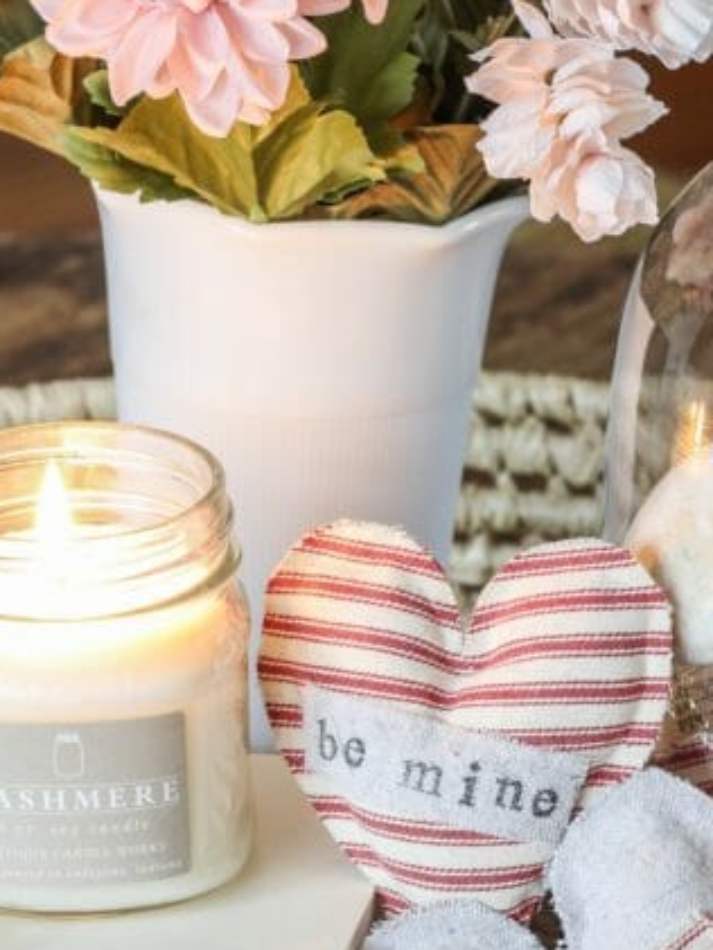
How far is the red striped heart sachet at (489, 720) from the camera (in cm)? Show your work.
Endpoints: (259, 684), (674, 684)
True size ≈ 11.8 cm
Size in pixels = 674 − 259 = 415 px
Focal length ≈ 2540 px
Depth = focal length × true size ÷ size in pixels = 2540 × 11.8 ÷ 415 = 72.2 cm
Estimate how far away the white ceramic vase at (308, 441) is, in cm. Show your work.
Endpoints: (252, 223), (252, 652)
True size ≈ 14.0 cm
Size in pixels = 652 − 223 = 429 px
Depth = focal length × true size ÷ size in pixels = 2540 × 14.0 ÷ 429 = 82.9 cm
